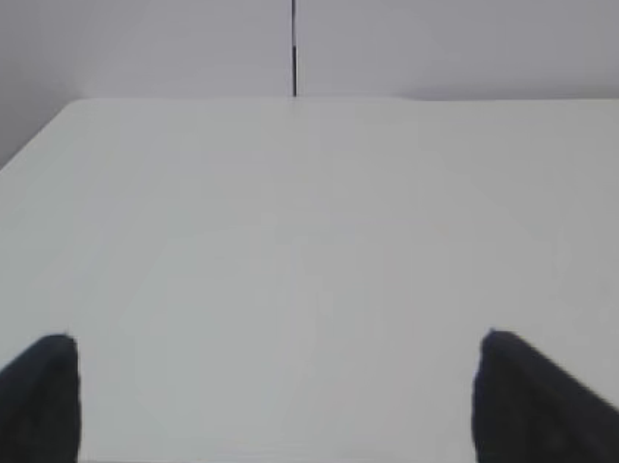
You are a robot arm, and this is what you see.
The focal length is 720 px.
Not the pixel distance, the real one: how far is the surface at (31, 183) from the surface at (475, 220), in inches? Best guess: 15.8 inches.
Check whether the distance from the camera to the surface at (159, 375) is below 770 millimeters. yes
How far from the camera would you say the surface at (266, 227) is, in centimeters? It's 58.7 centimeters away.
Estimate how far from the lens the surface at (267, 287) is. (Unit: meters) The depth is 0.509 meters.
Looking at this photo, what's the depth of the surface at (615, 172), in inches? 26.8 inches, roughly.
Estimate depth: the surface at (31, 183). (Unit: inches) Looks like 26.0 inches.
